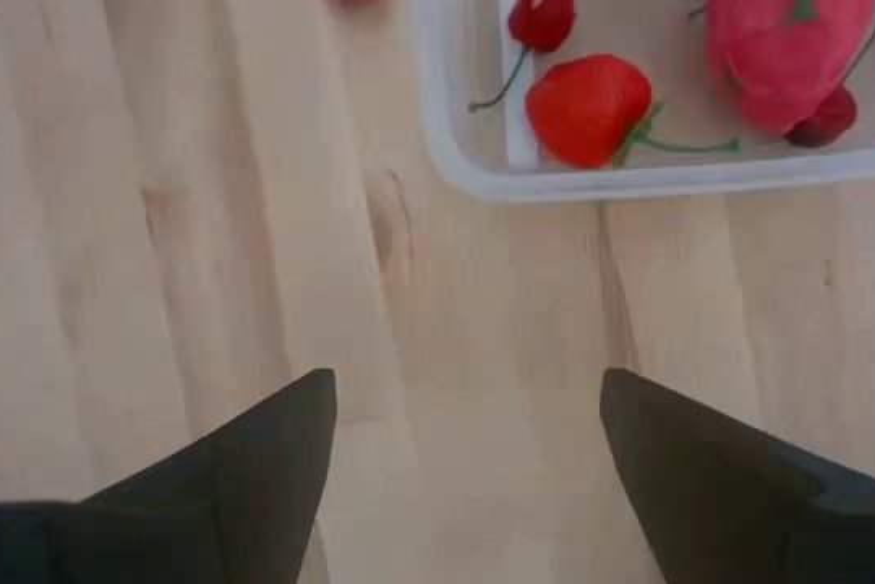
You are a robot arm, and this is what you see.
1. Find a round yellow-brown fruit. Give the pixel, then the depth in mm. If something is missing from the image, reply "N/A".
N/A
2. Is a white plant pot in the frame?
No
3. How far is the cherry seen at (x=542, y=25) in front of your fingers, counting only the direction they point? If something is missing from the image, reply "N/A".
The along-axis distance from the fingertips to the cherry seen at (x=542, y=25) works out to 118 mm.
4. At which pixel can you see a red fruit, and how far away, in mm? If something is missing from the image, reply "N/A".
(x=585, y=106), 178 mm
